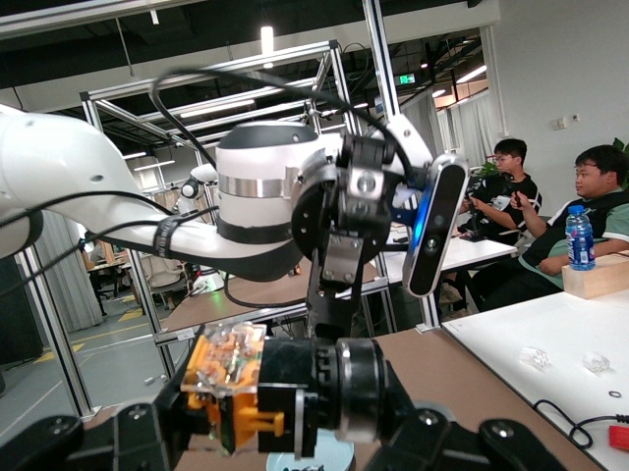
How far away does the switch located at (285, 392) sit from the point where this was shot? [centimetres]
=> It's about 11.5 centimetres away.
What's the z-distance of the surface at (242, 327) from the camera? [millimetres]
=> 139 millimetres from the camera.
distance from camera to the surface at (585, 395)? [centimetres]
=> Depth: 81.5 centimetres.
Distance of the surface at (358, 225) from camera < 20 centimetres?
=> No
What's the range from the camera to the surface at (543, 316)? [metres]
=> The camera is 1.205 metres from the surface at (543, 316).
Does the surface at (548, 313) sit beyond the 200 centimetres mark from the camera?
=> No
